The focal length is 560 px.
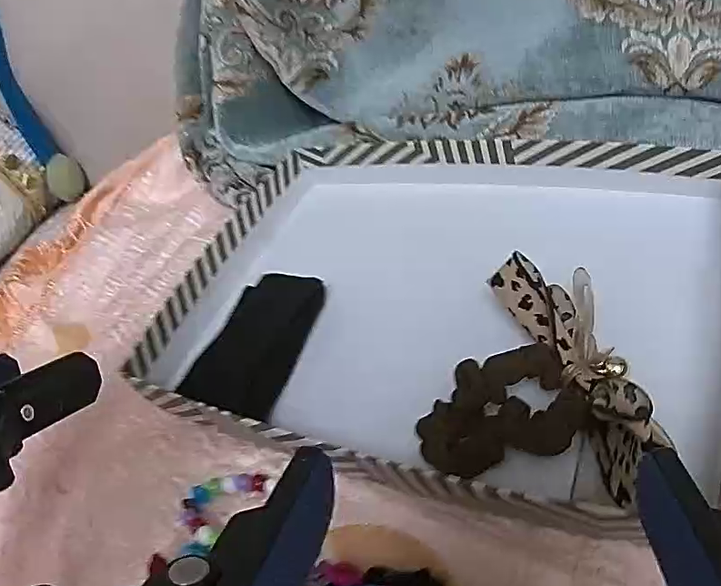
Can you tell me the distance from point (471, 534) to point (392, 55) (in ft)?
1.25

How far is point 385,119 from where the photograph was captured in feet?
1.49

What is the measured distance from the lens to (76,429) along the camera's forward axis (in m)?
0.34

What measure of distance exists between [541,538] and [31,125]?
898 mm

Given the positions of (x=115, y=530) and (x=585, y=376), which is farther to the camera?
(x=115, y=530)

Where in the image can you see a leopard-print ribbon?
(619, 399)

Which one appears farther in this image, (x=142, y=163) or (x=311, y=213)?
(x=142, y=163)

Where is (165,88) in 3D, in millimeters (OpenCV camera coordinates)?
(-254, -253, 646)

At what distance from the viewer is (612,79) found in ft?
1.16

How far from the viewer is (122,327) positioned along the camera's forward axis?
1.273 feet

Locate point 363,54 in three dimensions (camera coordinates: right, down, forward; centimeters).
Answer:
(-0.5, -20.7, 45.9)

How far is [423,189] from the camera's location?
0.40 m

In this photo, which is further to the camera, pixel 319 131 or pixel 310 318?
pixel 319 131

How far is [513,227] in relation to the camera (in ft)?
1.11

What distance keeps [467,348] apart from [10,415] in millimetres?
217

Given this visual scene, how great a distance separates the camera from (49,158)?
777mm

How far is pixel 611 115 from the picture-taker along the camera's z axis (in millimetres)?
360

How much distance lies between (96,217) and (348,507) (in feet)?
1.69
